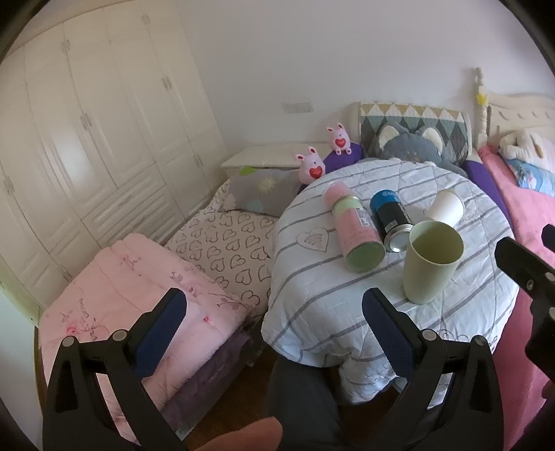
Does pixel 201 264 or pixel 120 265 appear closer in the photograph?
pixel 120 265

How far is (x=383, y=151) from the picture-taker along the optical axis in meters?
0.954

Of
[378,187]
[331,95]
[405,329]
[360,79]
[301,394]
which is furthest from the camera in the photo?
[331,95]

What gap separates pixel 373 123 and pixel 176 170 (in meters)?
1.624

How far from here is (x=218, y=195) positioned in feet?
5.348

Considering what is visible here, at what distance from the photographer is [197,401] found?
53.6cm

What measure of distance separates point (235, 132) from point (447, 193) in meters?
1.983

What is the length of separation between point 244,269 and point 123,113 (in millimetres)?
1541

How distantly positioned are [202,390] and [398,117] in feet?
5.110

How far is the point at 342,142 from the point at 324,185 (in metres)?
0.616

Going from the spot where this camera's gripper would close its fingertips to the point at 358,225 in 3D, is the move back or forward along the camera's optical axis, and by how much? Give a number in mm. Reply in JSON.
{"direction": "forward", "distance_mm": 181}

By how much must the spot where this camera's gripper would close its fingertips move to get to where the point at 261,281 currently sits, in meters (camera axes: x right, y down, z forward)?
(-0.047, 0.196, 0.780)

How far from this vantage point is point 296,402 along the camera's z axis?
0.315 m

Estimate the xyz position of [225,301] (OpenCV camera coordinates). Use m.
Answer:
(-0.162, 0.251, 0.690)

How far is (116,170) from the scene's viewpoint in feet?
4.259

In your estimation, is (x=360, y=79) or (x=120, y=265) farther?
(x=360, y=79)

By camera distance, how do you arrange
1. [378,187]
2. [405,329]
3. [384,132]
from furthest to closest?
1. [384,132]
2. [378,187]
3. [405,329]

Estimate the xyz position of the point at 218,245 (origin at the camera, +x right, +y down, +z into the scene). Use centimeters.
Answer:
(-30.5, 9.6, 118.3)

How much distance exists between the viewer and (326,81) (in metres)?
1.166

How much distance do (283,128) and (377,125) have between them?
0.844 metres

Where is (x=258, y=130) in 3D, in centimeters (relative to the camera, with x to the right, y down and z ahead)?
(-12.5, -88.0, 178.3)

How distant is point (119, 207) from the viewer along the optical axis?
4.514 feet

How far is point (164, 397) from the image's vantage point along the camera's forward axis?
41.9cm

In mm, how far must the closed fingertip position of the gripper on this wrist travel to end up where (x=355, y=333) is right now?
200

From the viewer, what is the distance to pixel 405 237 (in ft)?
0.975

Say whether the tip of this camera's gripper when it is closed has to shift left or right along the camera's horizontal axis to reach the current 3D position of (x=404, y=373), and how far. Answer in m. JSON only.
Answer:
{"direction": "right", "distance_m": 0.050}

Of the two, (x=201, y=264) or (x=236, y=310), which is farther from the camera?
(x=201, y=264)
